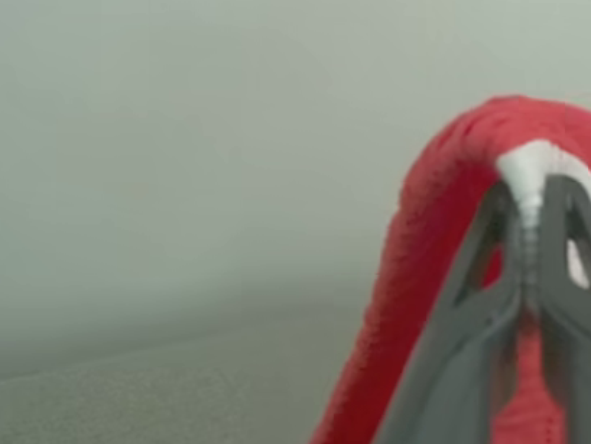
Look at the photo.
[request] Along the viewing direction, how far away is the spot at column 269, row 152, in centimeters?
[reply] 66.8 centimeters from the camera.
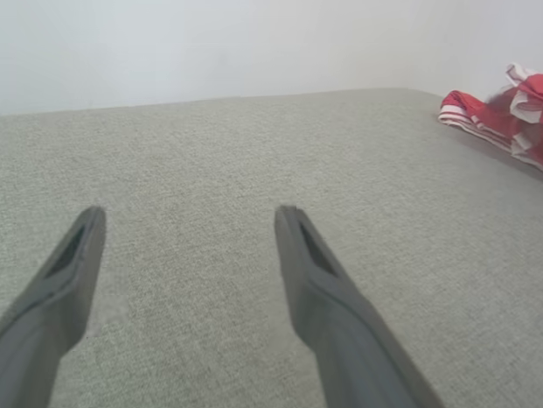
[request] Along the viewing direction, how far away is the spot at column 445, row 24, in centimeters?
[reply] 86.3 centimeters from the camera.
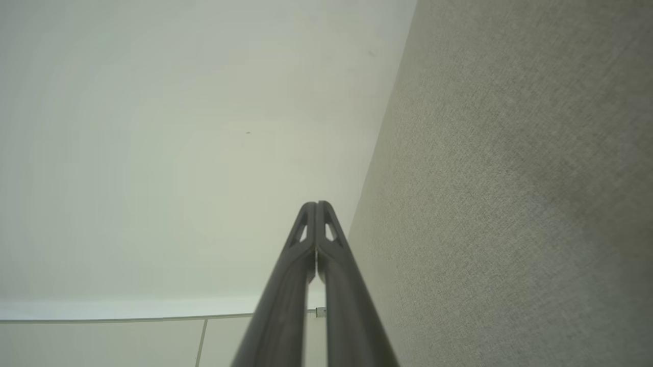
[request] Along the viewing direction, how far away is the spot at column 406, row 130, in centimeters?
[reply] 29.9 centimeters from the camera.
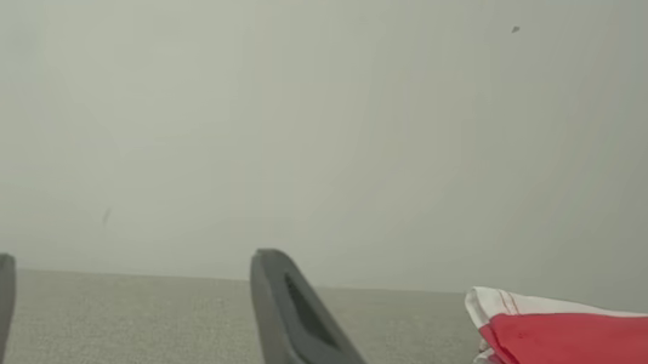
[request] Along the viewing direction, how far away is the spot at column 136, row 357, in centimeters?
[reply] 34.3 centimeters from the camera.
